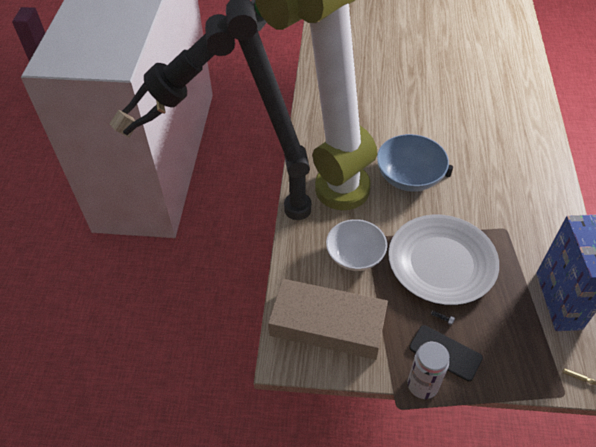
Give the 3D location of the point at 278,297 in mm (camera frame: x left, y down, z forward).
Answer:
(42, 159, 1329)

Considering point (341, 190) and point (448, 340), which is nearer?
point (448, 340)

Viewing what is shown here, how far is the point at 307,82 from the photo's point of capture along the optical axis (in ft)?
6.07

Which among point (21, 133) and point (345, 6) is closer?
point (345, 6)

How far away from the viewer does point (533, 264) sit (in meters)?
1.44

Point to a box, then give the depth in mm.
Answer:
(571, 273), 1247 mm

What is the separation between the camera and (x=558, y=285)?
1309mm

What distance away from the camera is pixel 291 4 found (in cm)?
119.1

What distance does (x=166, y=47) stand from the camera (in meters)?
2.01

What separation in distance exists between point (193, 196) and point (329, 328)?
1.26 metres

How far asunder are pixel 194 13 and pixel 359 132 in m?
1.21

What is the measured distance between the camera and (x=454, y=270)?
1.43 metres

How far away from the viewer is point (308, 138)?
1.70m

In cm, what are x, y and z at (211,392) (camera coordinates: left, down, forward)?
(26.8, 52.4, 191.0)

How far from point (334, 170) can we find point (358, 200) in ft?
0.40

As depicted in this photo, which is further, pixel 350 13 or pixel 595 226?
pixel 350 13

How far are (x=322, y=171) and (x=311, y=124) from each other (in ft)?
0.96

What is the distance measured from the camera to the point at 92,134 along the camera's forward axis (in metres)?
1.88
